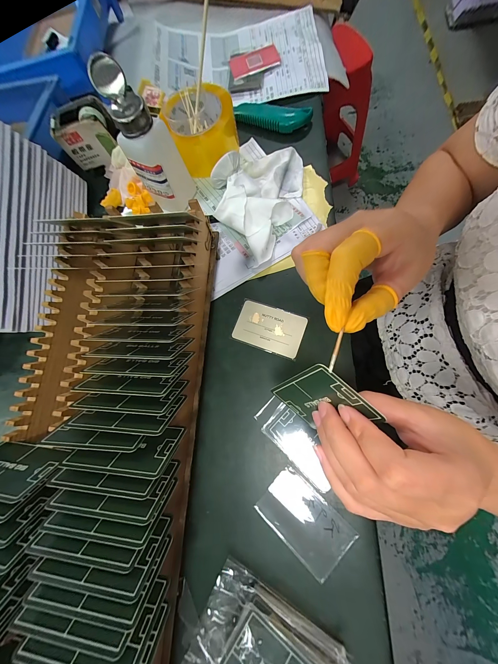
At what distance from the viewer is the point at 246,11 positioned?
419mm

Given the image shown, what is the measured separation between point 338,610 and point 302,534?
64 mm

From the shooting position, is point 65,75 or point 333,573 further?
point 65,75

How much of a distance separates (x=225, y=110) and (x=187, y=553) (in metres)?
0.547

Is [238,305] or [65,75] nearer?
[238,305]

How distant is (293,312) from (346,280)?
5.98 inches

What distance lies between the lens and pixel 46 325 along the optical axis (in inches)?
10.26

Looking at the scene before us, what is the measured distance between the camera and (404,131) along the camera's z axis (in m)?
1.184

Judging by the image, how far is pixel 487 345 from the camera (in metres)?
0.207

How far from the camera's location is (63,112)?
34.1 cm

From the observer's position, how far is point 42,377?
251 mm

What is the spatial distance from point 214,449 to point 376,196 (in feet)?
4.401

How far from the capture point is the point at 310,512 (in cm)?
23.6

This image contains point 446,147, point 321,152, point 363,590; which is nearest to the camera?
point 363,590

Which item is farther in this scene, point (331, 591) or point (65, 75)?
point (65, 75)

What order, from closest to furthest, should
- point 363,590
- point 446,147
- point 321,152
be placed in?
point 363,590 → point 446,147 → point 321,152

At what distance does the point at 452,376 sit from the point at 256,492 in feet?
0.909

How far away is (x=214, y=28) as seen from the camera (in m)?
0.412

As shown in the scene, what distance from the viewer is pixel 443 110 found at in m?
1.180

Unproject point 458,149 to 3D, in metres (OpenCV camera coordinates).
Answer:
(0.233, -0.202, 0.257)

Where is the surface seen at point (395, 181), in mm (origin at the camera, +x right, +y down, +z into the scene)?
(710, -732, 1124)

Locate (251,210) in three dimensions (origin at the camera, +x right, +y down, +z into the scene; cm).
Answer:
(0.3, -16.3, 30.9)

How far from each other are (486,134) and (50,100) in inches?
22.02
